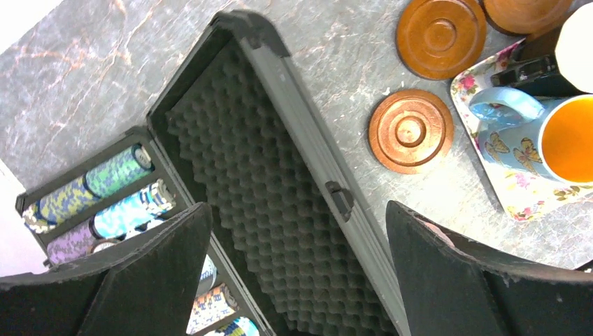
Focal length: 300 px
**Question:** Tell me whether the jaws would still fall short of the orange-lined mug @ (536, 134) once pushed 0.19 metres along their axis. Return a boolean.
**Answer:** False

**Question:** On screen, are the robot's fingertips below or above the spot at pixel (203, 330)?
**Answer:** Above

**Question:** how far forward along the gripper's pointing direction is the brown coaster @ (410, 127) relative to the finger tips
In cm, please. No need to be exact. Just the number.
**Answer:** 21

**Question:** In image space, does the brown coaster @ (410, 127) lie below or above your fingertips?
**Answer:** Above

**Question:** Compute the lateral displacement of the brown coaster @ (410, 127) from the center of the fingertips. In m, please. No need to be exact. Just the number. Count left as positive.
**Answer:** -0.15

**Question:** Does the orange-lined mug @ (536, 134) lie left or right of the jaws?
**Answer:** right

